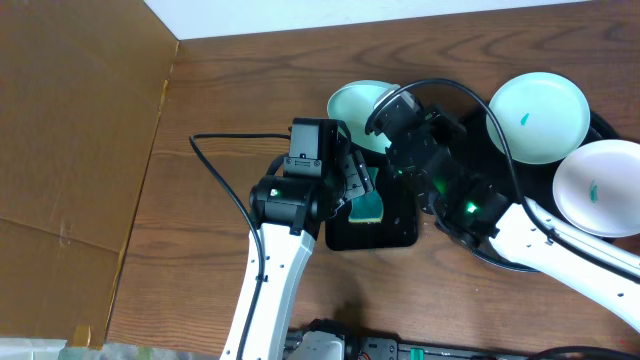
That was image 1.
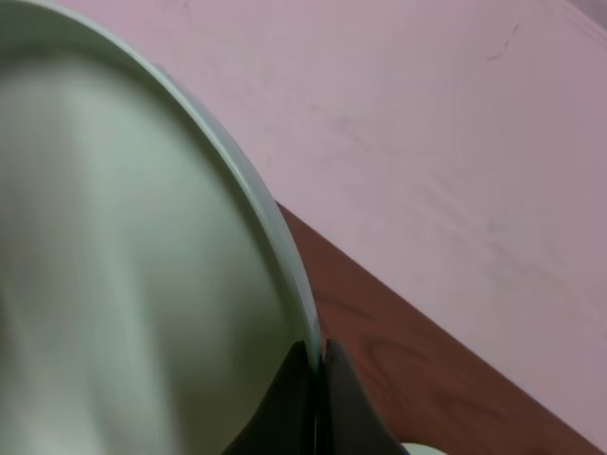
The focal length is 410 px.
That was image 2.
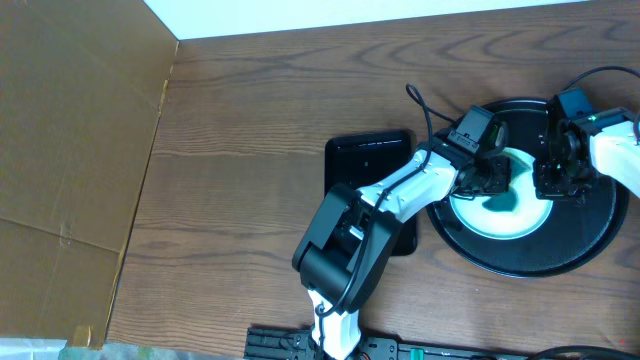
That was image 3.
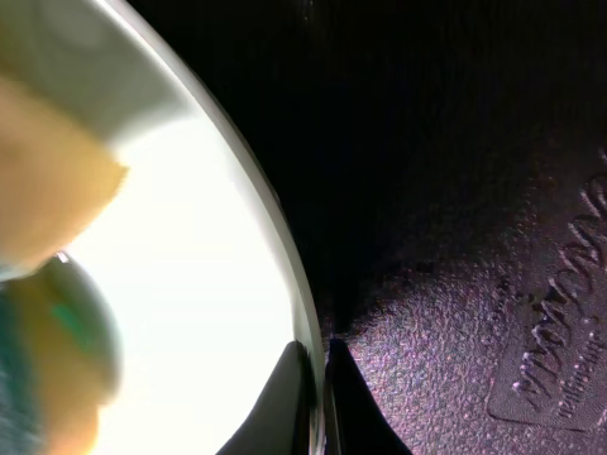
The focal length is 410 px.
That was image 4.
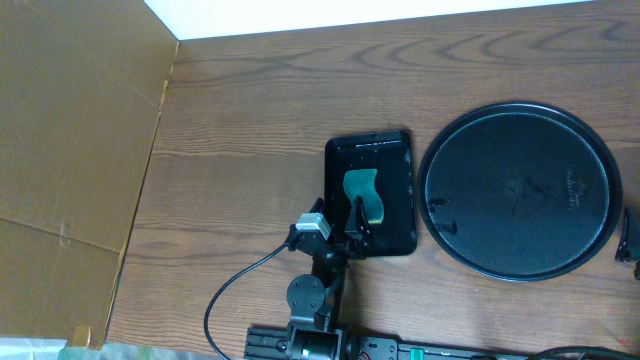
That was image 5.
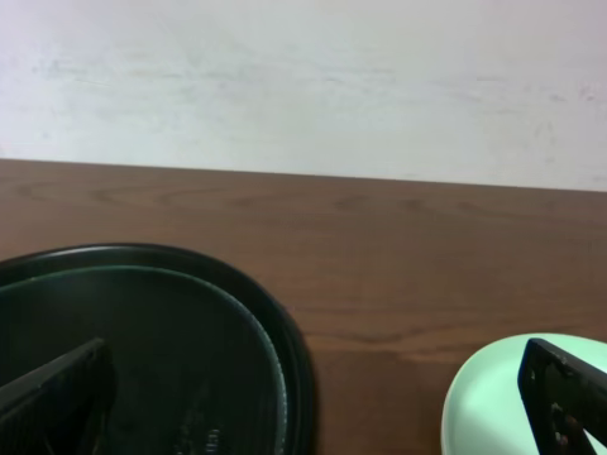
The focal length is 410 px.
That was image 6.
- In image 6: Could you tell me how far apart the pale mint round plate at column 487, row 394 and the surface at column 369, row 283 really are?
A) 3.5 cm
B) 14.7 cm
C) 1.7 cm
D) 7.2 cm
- B)
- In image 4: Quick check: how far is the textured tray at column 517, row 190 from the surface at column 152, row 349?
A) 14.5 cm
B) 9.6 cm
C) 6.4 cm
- B)
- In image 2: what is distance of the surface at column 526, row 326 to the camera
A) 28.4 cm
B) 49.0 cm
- B)
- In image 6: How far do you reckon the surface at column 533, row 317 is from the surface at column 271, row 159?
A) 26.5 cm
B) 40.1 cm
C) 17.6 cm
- B)
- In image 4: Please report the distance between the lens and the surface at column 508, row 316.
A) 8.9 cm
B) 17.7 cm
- A)
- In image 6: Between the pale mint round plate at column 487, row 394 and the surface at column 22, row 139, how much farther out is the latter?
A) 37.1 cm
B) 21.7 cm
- A)
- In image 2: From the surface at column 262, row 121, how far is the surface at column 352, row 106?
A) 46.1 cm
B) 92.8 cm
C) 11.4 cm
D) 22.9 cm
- C)
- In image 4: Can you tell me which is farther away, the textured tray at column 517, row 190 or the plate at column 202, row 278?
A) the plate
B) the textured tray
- A)
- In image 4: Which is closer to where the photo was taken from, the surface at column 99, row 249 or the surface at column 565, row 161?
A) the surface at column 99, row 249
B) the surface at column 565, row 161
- B)
